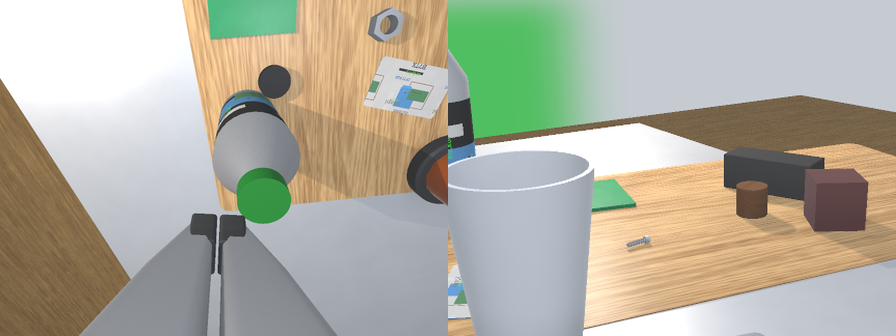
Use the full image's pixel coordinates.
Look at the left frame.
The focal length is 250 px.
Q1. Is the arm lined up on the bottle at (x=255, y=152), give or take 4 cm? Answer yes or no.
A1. Yes

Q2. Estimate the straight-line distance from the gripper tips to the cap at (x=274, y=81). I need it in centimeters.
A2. 21.9 cm

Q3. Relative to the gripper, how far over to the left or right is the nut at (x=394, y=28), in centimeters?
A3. Right 17.1 cm

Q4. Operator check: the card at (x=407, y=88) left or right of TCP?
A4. Right

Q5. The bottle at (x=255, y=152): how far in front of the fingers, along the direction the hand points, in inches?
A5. 2.6 in

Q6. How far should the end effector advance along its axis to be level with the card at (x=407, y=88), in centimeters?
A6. 21.8 cm

